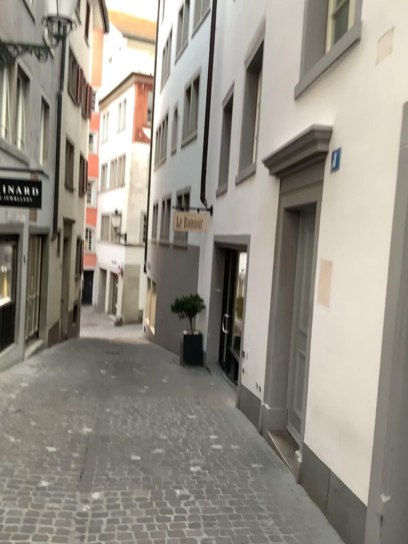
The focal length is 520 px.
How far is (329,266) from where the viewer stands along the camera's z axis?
3.71m

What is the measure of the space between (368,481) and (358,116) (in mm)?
2162

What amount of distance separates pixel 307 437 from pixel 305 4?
12.8 feet

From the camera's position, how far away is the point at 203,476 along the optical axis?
4072 millimetres

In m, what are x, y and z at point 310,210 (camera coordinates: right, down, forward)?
(0.90, -0.52, 4.42)

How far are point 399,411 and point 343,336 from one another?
31.3 inches

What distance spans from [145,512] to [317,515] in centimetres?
114

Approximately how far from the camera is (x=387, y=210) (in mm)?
2763

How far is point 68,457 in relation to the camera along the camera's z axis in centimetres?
434

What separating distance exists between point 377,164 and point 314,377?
1730 mm

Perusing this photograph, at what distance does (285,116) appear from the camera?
4914 millimetres

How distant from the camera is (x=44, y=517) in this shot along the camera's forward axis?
10.6ft

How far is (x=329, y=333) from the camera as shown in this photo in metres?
3.63

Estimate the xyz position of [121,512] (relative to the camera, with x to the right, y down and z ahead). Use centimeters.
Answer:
(-54, 158, 338)

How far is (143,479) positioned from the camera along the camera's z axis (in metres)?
3.97

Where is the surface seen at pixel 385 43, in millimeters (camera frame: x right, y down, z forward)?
(1017, -1282, 2919)

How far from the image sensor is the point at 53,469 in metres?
4.04
